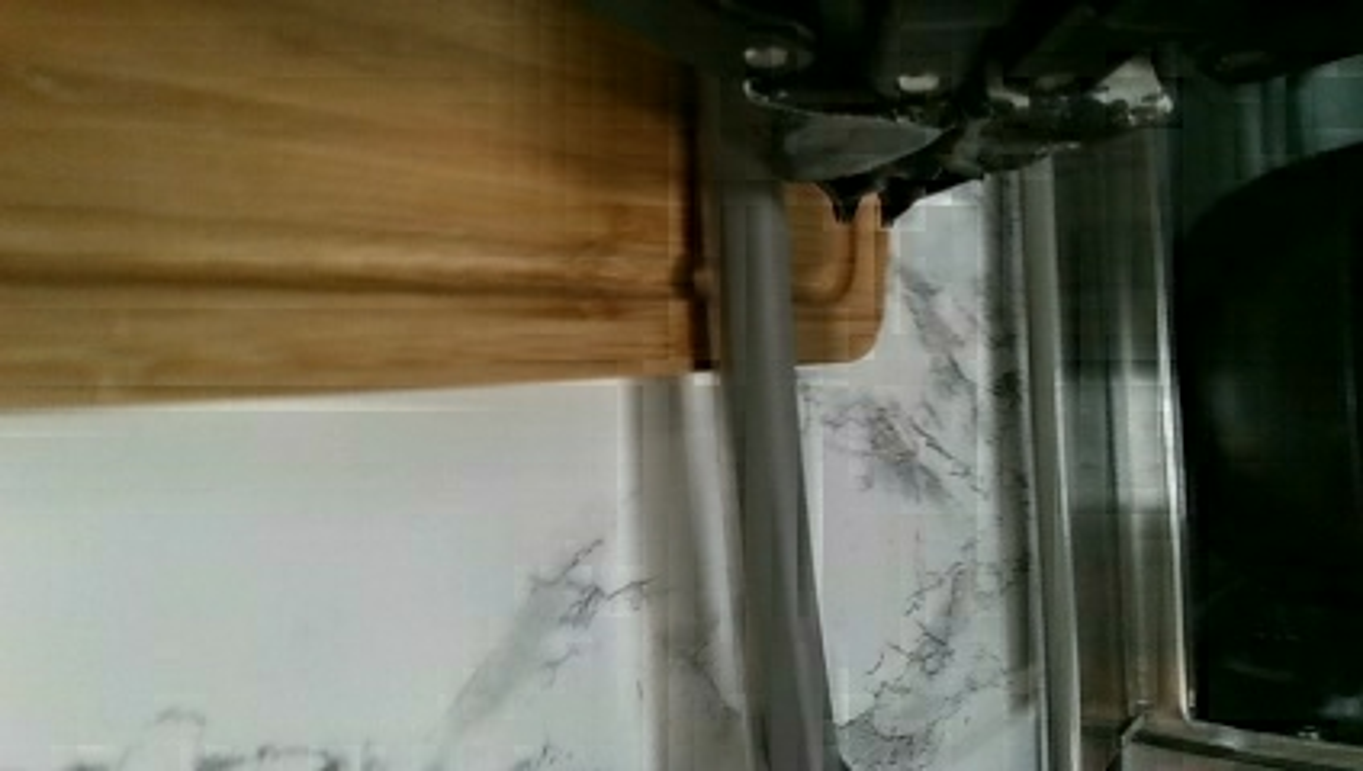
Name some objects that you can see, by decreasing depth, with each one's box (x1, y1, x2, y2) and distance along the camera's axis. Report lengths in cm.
- stainless steel stove: [1003, 61, 1363, 768], 33.1 cm
- wooden cutting board: [0, 0, 887, 408], 12.7 cm

